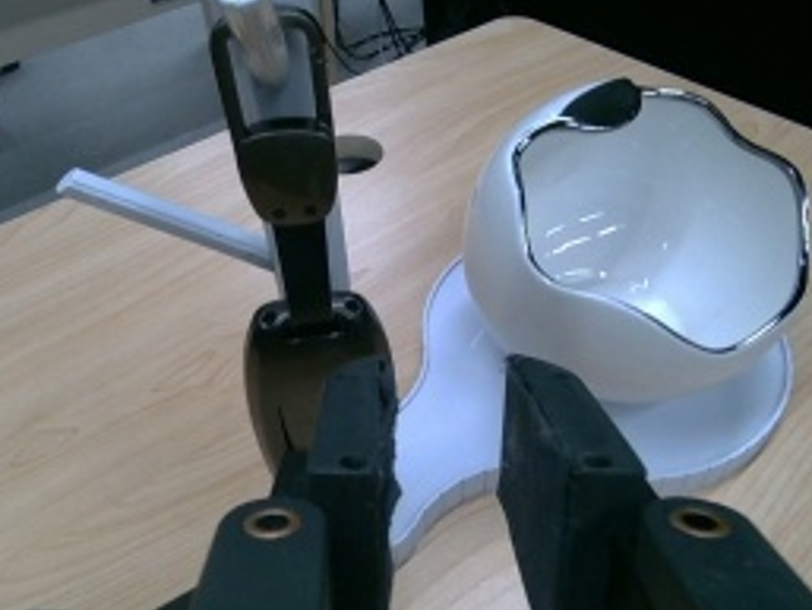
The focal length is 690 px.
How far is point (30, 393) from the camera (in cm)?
33.1
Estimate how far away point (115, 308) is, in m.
0.37
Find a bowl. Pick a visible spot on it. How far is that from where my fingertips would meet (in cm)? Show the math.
Where the fingertips would meet: pixel (438, 415), depth ≈ 11.2 cm
Bowl: pixel (639, 216), depth ≈ 31.8 cm
Ahead = object depth - fingertip depth = 31.8 - 11.2 = 20.6 cm
Right of the fingertips ≈ 11.4 cm
Down from the fingertips ≈ -8.1 cm
Distance = sqrt(ahead^2 + right^2 + down^2) = sqrt(20.6^2 + 11.4^2 + (-8.1)^2) = 24.9 cm
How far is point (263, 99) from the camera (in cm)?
13.3
